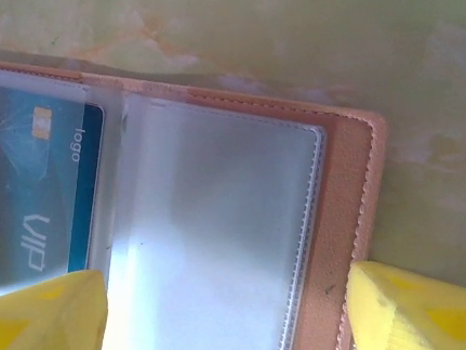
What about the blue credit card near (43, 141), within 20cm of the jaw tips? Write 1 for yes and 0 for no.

1

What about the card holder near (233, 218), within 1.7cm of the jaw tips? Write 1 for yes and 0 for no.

0

